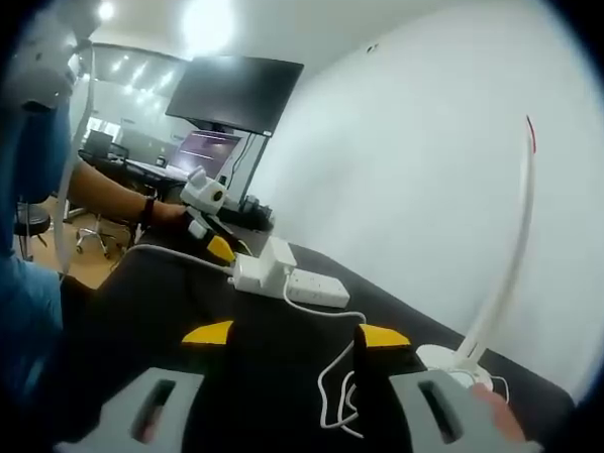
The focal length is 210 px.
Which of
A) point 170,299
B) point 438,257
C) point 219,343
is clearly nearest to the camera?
point 219,343

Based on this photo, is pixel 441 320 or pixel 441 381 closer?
pixel 441 381

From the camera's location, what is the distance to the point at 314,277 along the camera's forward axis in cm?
36.5

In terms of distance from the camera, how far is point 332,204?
106.6 centimetres

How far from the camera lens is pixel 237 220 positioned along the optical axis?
59.19 inches

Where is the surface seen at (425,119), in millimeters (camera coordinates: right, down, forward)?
(506, -436, 683)

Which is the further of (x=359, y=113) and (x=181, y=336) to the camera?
(x=359, y=113)

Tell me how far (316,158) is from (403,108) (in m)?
0.691

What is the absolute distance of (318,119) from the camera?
1.558 m

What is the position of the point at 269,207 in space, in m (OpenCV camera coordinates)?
(-0.281, -0.165, 1.814)

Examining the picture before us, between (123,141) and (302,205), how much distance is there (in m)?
2.634

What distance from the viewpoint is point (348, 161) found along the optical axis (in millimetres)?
1060

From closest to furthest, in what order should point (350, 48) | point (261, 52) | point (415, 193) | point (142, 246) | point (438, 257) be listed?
point (142, 246)
point (438, 257)
point (415, 193)
point (350, 48)
point (261, 52)

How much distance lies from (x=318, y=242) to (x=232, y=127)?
673 mm

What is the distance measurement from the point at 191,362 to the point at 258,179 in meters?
2.532

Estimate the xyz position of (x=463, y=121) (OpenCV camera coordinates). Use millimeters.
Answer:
(572, -373, 525)

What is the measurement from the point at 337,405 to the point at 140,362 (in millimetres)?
148

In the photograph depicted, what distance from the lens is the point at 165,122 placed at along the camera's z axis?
209.1cm

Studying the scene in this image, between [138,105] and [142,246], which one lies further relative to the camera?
[138,105]

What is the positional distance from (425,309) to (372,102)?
3.533 feet

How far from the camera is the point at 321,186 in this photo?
1.214m

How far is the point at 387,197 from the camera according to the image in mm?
775

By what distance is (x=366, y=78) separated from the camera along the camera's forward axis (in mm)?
1150
